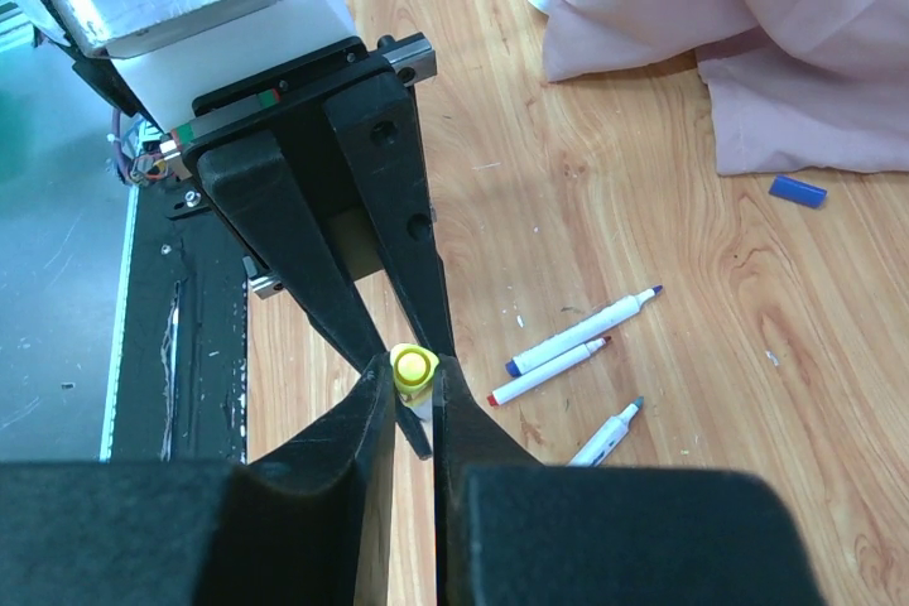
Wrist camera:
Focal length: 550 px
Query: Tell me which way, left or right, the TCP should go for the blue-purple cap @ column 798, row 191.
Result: Confirmed: right.
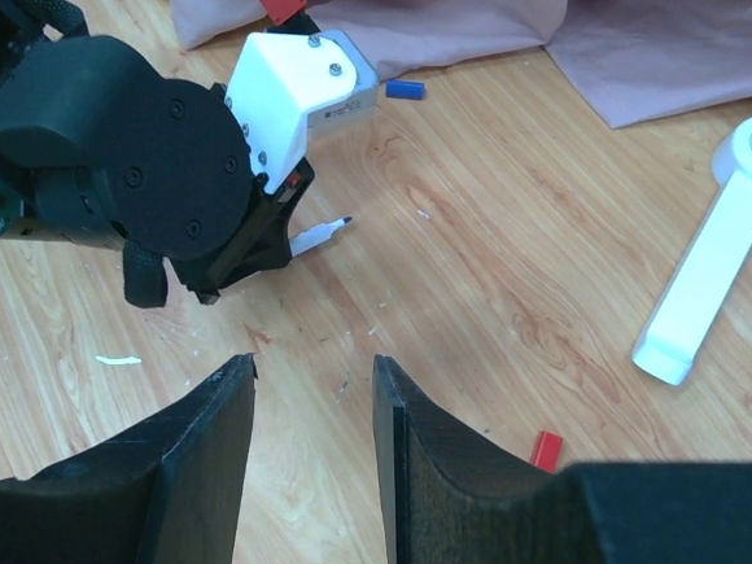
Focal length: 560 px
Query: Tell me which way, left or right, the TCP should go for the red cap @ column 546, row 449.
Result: Confirmed: right.
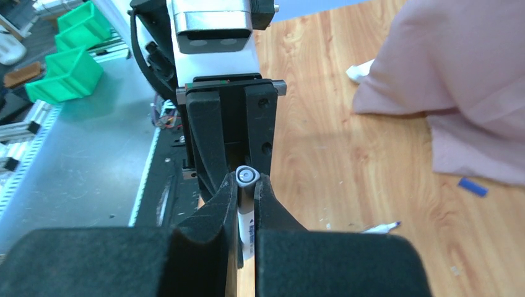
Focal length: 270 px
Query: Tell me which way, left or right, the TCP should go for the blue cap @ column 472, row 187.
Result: Confirmed: right.
